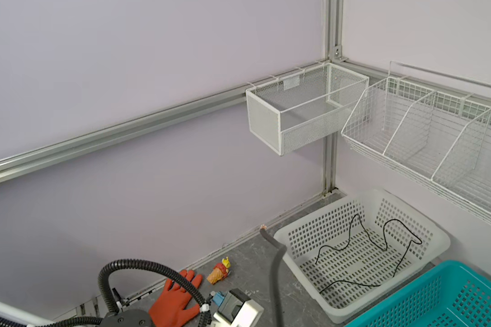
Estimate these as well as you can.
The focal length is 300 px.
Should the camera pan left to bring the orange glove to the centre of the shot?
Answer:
yes
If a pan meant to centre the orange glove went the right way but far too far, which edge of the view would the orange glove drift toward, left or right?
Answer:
right
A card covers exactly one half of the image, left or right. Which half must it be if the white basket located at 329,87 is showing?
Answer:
left
